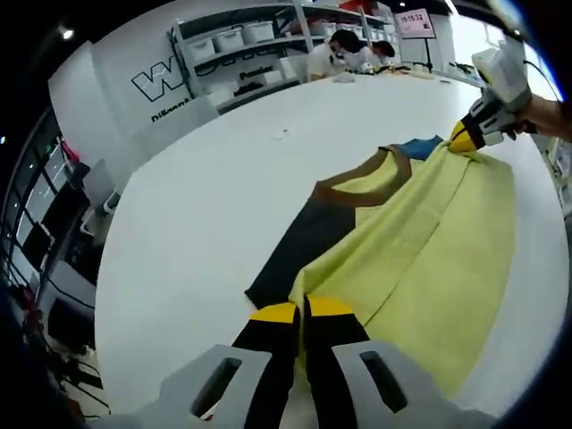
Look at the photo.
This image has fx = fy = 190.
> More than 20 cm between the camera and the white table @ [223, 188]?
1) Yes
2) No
1
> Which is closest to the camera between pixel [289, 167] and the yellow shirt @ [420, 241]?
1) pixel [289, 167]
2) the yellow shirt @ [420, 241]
2
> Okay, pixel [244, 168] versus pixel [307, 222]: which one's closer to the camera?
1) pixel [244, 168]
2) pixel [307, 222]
2
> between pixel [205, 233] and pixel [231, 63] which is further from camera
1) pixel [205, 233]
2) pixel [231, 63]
2
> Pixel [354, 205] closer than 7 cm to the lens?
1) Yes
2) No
2
